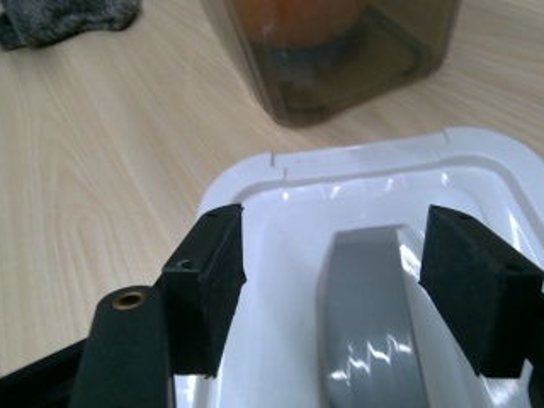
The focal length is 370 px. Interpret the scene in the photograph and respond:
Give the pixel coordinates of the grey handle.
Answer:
[368, 323]

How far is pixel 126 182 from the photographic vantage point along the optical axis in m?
0.234

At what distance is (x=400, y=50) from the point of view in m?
0.207

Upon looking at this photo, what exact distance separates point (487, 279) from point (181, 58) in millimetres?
306

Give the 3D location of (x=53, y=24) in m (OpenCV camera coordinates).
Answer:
(-0.214, -0.177, 0.376)

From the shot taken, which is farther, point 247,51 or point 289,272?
point 247,51

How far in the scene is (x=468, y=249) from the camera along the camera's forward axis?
0.252 feet

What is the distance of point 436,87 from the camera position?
0.740 ft

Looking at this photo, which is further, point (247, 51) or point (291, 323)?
point (247, 51)

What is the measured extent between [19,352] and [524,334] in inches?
7.92

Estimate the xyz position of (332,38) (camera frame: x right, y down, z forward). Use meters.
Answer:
(0.031, -0.084, 0.186)

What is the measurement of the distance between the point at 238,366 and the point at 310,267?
5.1cm

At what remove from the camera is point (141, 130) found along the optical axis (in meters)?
0.265

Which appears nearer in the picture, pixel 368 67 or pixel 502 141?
pixel 502 141

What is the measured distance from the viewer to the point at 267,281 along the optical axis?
0.167m

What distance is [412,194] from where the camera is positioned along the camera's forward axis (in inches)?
7.12

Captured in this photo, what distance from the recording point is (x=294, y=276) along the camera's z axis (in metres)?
0.167

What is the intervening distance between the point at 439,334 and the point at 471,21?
23.9 centimetres
